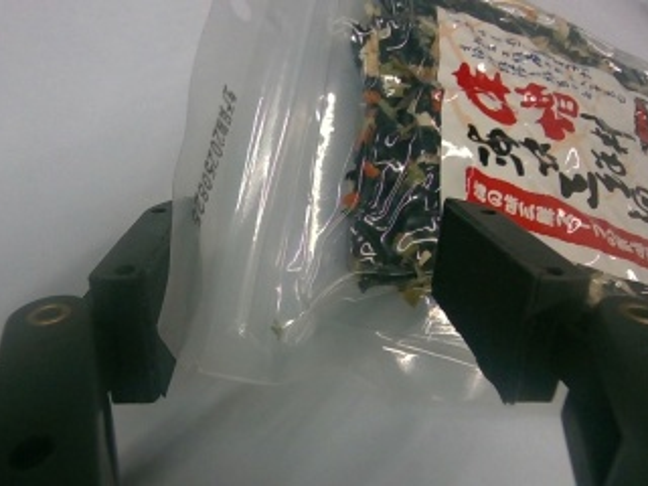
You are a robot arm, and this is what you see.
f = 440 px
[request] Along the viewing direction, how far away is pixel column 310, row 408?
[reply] Around 0.103 m.
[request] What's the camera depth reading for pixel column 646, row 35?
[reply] Around 0.266 m.
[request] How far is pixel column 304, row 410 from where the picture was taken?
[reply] Around 0.102 m.
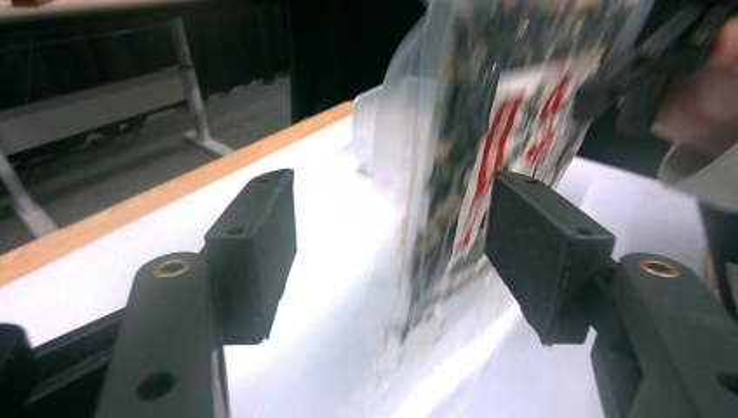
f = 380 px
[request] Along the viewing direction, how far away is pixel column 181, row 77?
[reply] Around 1.665 m.
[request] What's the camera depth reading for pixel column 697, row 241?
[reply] Around 0.413 m.
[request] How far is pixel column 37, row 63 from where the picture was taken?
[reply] Around 1.549 m.
